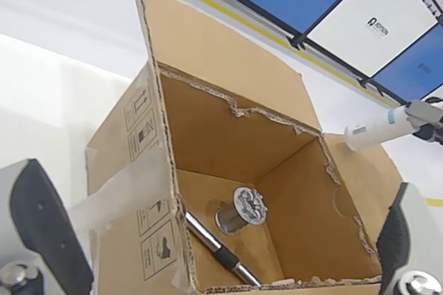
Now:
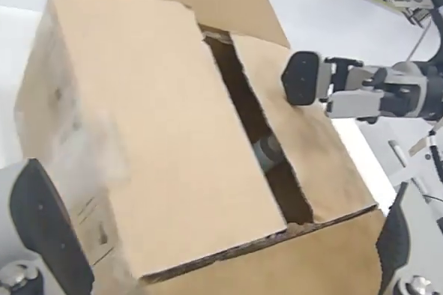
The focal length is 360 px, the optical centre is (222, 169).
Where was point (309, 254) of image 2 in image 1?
out of view
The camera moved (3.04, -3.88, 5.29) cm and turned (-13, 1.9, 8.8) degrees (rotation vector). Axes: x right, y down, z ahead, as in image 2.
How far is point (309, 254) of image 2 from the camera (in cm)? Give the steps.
Same point in image 1: out of view, so can't triangulate
Depth ≈ 29.5 cm
